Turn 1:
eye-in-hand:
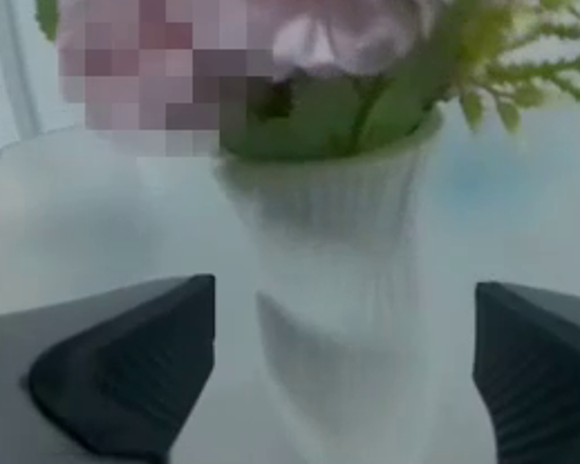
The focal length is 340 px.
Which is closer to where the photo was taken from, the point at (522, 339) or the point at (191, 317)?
The closer one is the point at (522, 339).
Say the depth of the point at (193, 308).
That's 0.093 m.
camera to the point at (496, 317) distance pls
Maybe 0.076 m.
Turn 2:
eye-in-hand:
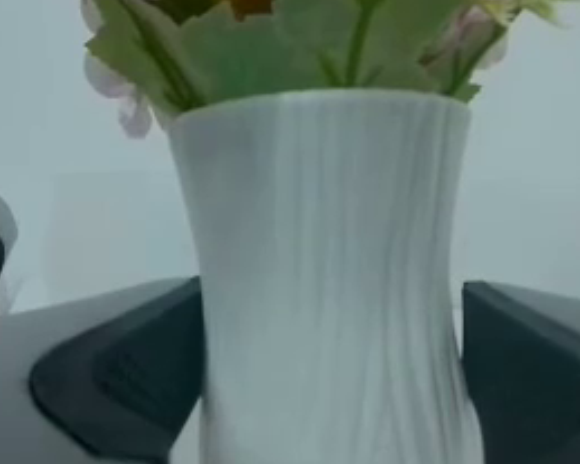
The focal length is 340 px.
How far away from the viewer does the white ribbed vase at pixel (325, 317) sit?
Roughly 0.069 m from the viewpoint.
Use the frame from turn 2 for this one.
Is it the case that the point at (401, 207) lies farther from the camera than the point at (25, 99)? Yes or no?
no
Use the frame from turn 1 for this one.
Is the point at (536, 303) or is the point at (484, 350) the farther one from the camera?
The point at (484, 350) lies farther out.
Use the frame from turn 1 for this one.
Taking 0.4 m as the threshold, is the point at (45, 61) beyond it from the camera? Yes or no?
yes
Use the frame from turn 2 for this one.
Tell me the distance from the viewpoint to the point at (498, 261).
Close to 0.444 m.
